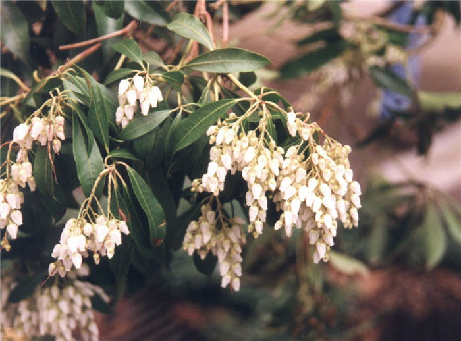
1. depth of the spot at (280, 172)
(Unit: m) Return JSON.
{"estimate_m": 0.471}
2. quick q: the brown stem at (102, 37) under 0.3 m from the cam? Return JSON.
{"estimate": false}
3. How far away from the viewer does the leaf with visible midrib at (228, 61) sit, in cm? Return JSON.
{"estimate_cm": 51.2}
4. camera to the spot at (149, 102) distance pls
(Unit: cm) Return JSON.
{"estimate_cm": 48.5}
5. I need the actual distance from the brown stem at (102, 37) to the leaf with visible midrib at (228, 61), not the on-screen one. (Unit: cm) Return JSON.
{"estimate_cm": 11.1}
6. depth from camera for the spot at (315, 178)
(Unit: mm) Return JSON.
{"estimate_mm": 467}
